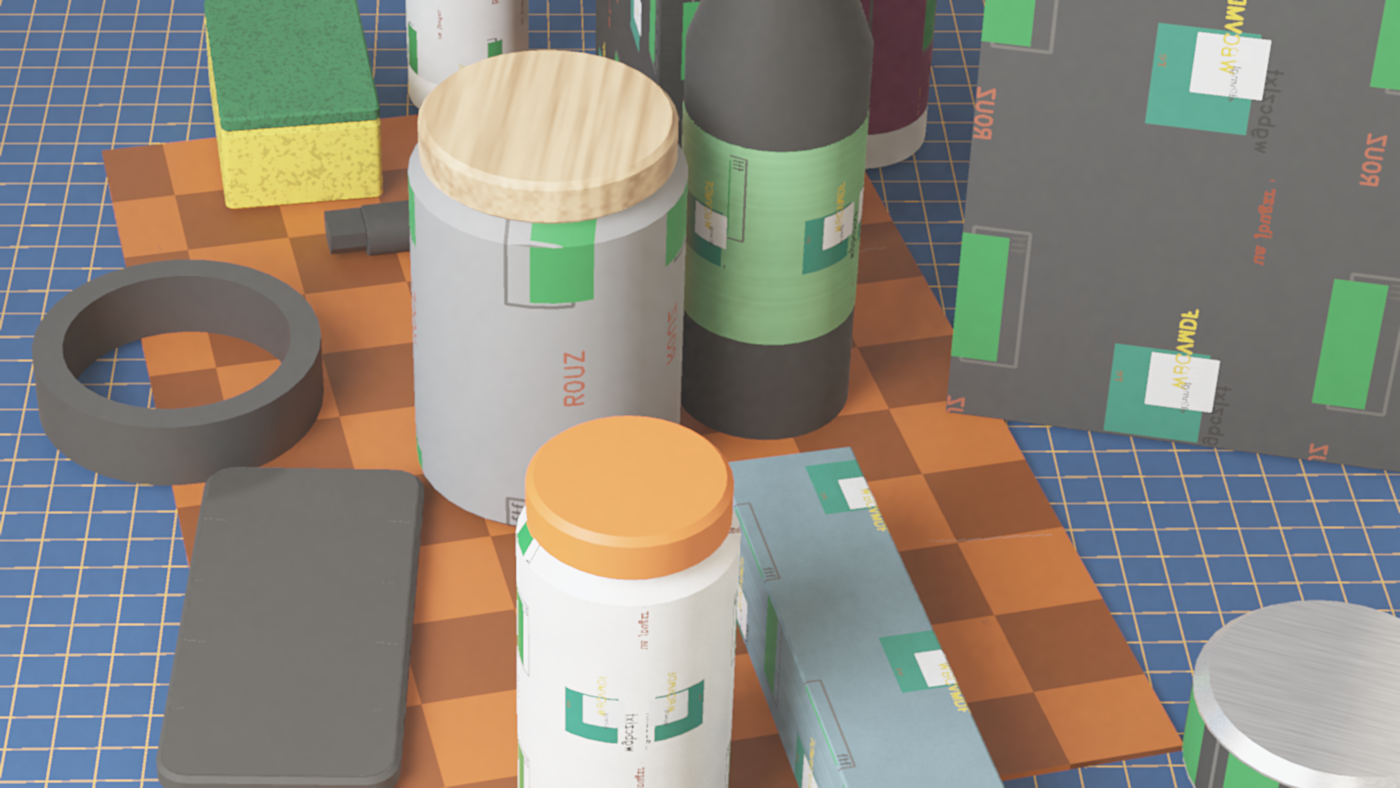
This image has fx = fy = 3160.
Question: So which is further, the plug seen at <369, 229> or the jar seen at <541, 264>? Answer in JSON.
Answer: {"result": "plug"}

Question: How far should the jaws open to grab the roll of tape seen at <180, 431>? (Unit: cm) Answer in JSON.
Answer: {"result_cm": 9.4}

